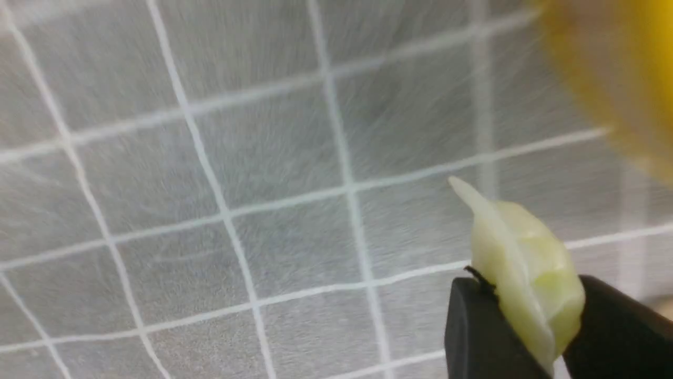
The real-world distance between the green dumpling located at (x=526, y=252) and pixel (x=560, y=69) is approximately 6.7 cm.
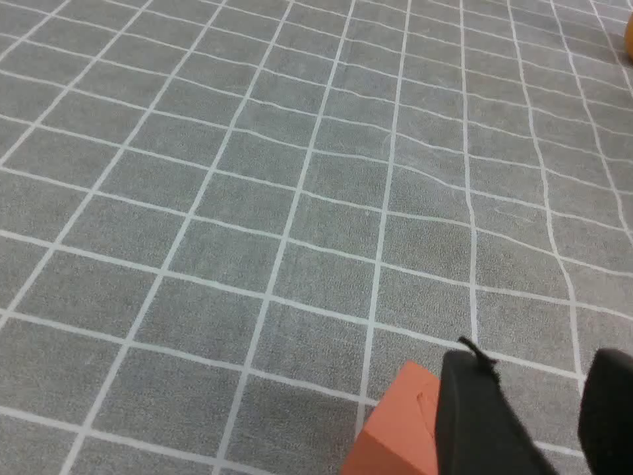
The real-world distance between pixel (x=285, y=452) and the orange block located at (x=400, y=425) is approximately 4.6 cm.
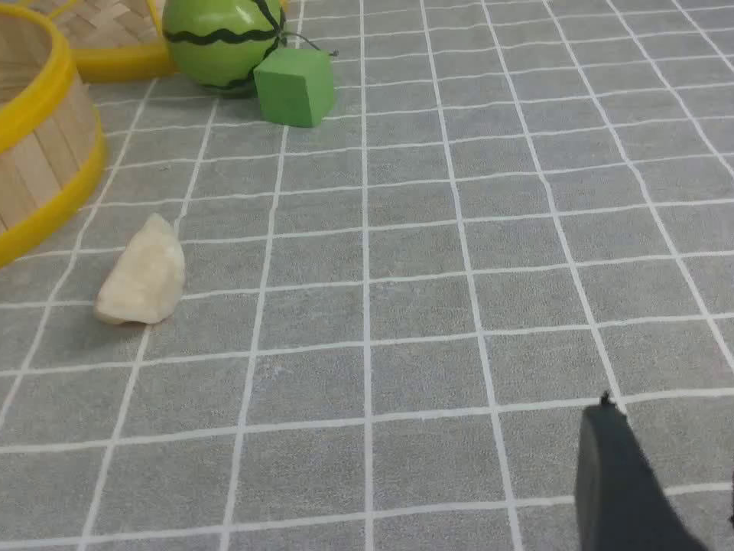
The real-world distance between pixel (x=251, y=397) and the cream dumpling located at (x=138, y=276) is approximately 8.0 cm.
